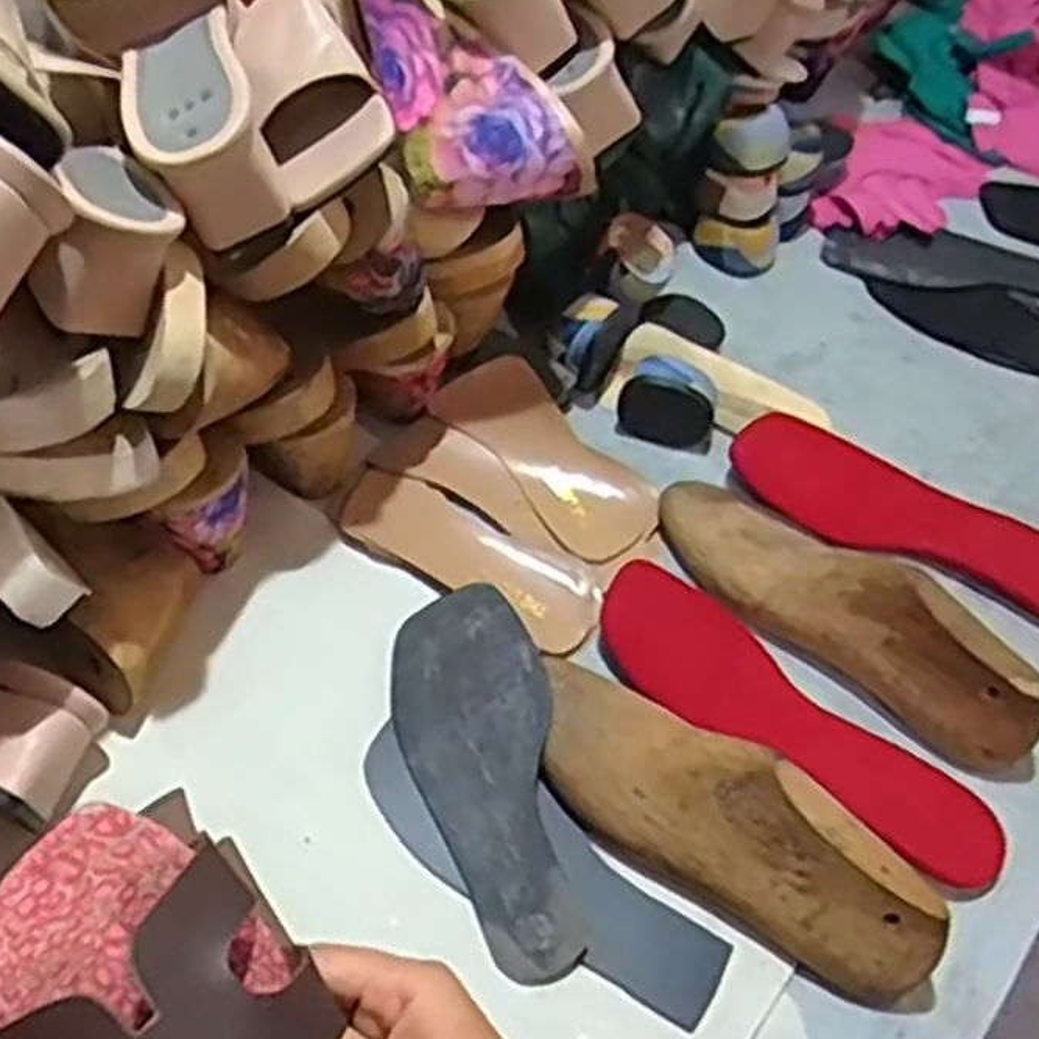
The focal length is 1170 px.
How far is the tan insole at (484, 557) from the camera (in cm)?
68.3
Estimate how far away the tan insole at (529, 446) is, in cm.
72.1
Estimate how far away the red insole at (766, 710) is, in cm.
62.8
